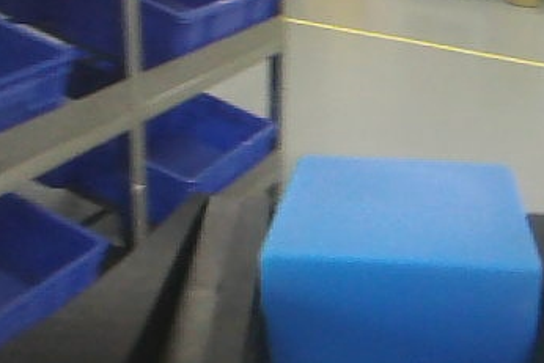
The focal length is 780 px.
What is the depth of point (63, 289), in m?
1.44
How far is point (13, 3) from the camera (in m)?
1.82
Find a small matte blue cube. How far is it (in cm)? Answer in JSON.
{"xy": [403, 266], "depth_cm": 9.4}
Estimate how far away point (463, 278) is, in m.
0.09
